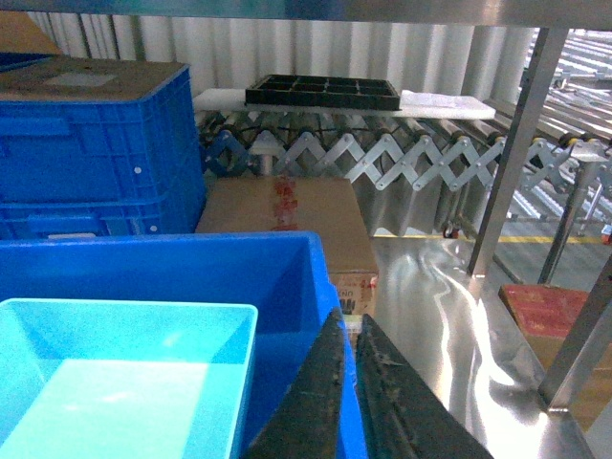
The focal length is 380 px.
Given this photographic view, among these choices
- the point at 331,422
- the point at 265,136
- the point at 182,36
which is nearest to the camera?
the point at 331,422

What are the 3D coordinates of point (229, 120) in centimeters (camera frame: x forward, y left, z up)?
(115.3, 24.9, 35.2)

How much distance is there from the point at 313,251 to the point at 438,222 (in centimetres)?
158.6

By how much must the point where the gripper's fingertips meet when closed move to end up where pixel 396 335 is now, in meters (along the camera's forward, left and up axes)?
(0.745, -0.178, -0.193)

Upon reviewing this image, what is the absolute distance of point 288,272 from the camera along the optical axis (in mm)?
519

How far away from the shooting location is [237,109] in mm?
1216

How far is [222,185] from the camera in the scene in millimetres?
1029

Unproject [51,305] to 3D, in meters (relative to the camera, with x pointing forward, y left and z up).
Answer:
(0.473, 0.323, -0.084)

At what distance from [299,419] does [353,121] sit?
3.893 feet

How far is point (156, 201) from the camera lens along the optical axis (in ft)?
2.093

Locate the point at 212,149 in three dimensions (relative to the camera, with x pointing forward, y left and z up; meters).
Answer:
(1.121, 0.290, 0.258)

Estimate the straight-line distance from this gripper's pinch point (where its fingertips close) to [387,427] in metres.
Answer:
0.034

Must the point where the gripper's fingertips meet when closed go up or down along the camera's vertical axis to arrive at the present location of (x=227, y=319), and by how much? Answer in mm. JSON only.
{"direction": "down", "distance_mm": 80}

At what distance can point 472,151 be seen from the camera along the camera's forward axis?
1.098 metres

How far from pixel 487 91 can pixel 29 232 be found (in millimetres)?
1696

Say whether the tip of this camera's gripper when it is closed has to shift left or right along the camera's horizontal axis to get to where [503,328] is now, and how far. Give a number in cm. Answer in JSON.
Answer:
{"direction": "right", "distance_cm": 42.5}

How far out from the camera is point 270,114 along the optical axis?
3.923ft

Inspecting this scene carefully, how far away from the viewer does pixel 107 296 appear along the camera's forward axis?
0.517 m

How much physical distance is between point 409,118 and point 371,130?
6.93 inches

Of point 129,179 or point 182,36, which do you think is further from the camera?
point 182,36

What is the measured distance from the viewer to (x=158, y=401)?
0.473 meters

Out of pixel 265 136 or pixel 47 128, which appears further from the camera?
pixel 265 136

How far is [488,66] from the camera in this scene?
61.55 inches

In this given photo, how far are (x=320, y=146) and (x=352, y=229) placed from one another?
34.0cm

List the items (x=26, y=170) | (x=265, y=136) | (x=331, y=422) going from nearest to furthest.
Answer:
(x=331, y=422) → (x=26, y=170) → (x=265, y=136)

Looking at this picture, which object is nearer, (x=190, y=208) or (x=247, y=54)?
(x=190, y=208)

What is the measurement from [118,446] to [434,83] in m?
1.650
